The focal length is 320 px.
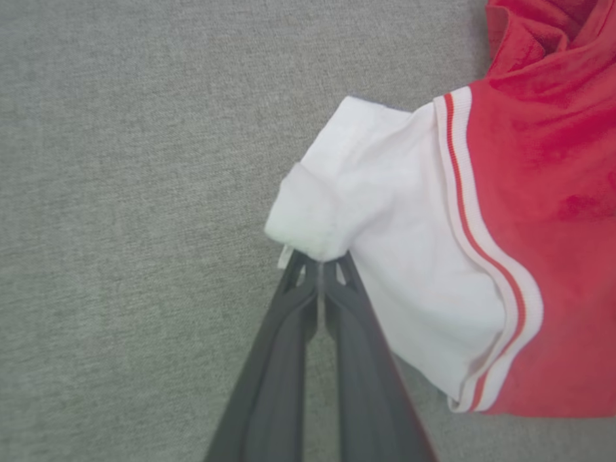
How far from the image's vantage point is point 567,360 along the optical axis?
13.3cm

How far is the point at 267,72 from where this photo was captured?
6.23 inches

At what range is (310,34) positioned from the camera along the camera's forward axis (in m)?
0.17

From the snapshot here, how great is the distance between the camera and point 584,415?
13.8 centimetres

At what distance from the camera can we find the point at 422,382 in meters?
0.14

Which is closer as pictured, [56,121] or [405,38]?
[56,121]

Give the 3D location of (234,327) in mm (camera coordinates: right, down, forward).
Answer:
(-30, 40, 134)

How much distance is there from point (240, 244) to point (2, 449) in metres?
0.12

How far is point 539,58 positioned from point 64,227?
23.4 centimetres

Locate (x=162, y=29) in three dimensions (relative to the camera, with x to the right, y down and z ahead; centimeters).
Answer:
(-7.5, -10.3, 16.2)

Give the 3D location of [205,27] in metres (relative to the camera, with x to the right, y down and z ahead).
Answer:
(-0.053, -0.105, 0.164)

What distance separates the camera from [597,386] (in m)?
0.14

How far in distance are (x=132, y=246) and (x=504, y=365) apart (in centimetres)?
15.9

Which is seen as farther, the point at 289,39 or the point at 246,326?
the point at 289,39

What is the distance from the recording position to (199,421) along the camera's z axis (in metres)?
0.13

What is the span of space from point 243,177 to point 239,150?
0.01 meters

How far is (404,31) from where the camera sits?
17.1cm

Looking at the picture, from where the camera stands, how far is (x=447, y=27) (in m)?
0.17

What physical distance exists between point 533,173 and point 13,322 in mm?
236

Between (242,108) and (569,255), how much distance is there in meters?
0.16

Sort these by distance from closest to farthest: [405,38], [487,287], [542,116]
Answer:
[487,287] → [542,116] → [405,38]

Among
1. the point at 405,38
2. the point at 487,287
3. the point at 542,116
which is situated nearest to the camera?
the point at 487,287

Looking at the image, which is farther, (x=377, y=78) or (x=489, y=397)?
(x=377, y=78)
